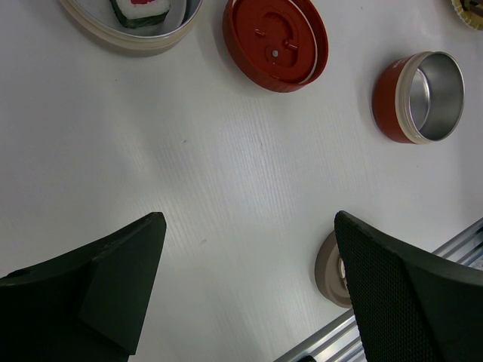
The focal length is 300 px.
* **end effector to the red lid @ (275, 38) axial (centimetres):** 22.6
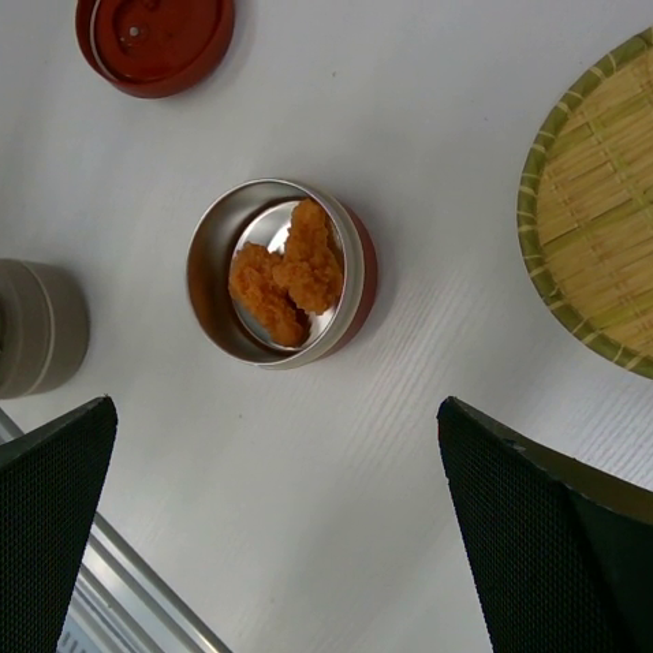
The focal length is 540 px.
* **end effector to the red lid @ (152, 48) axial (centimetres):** 32.5
